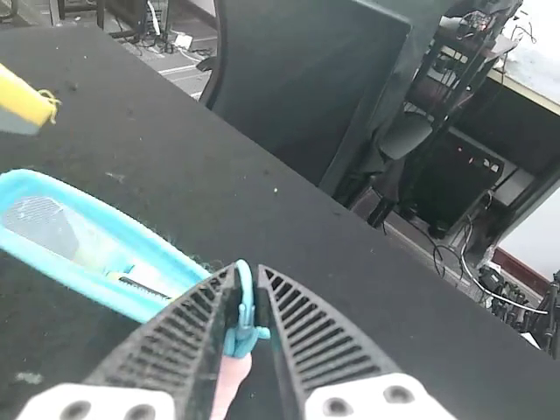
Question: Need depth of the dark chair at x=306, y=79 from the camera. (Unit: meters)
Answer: ~0.662 m

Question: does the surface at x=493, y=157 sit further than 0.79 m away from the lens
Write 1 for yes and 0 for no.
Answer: 1

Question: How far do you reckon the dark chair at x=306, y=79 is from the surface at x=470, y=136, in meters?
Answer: ~0.903 m

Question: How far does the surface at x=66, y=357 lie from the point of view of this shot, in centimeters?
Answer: ~28.7 cm

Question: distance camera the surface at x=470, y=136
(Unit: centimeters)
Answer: ~133.5 cm

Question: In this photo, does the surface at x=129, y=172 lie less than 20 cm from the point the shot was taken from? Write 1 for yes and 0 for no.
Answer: 0

